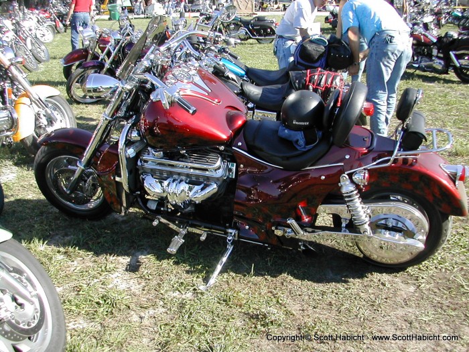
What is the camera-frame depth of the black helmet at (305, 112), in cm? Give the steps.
Edge pixels: (281, 109), (324, 109)
Actual span parallel to the image plane ≈ 26.3 cm
Span in pixels = 324 − 281 = 43 px
Focal length ≈ 400 px
Depth = focal length × actual span ÷ span in pixels = 400 × 26.3 ÷ 43 = 244.7 cm
